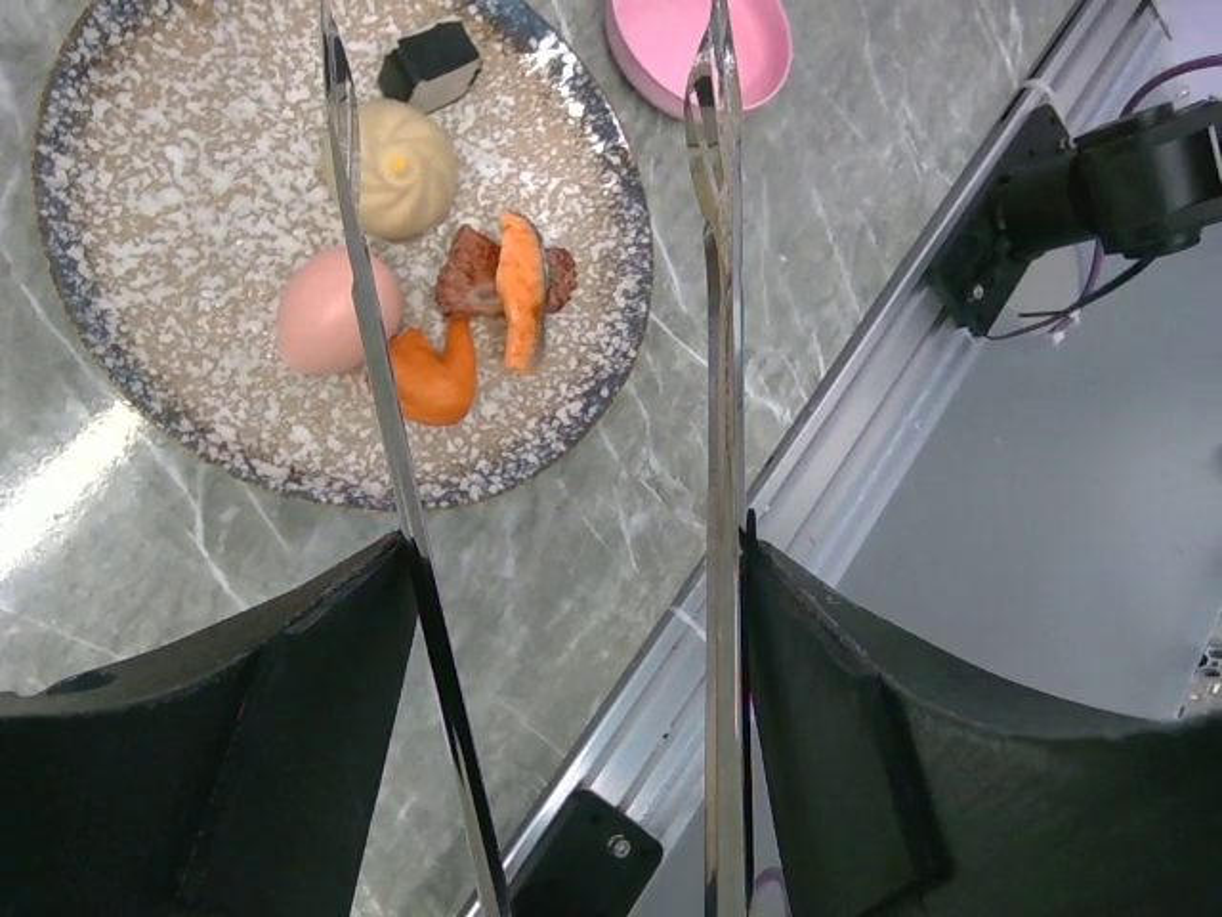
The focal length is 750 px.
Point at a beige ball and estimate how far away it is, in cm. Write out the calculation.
Location: (409, 163)
Edges: (408, 106), (408, 237)
Span in pixels = 237 - 106 = 131 px
Physical span ≈ 5.6 cm
Distance from the camera = focal length · physical span / span in pixels = 750 · 5.6 / 131 = 32.1 cm
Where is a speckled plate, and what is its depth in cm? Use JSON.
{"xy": [184, 201], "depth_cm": 31.9}
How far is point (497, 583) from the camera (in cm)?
39.3
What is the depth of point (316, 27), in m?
0.34
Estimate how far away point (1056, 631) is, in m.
0.59
